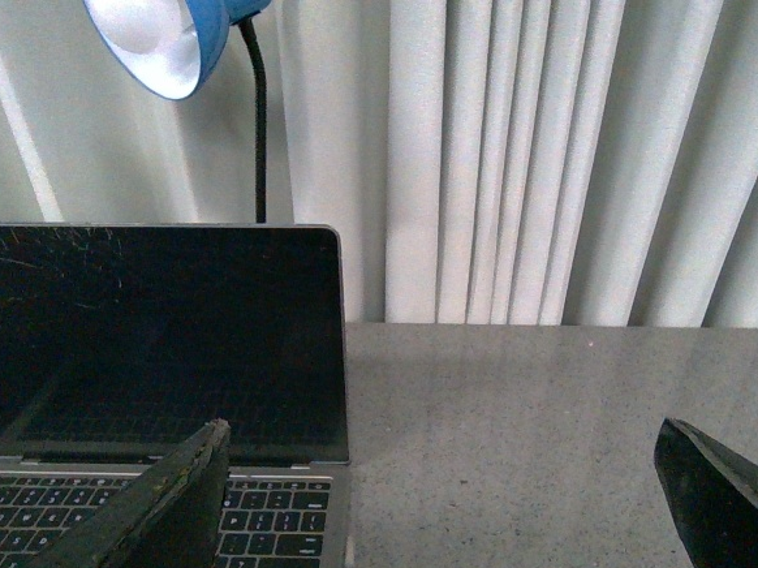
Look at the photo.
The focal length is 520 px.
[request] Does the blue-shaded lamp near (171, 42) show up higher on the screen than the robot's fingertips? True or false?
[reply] True.
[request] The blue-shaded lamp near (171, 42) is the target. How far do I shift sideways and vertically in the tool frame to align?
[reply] Left 0.161 m, then up 0.057 m.
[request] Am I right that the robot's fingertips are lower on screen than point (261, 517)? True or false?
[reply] False.
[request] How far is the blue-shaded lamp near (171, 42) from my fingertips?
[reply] 0.366 m.
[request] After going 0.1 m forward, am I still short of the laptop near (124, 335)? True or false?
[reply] true
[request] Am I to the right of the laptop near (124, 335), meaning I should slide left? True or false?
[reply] true
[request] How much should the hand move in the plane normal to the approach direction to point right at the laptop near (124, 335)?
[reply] Left 0.187 m, then down 0.111 m.
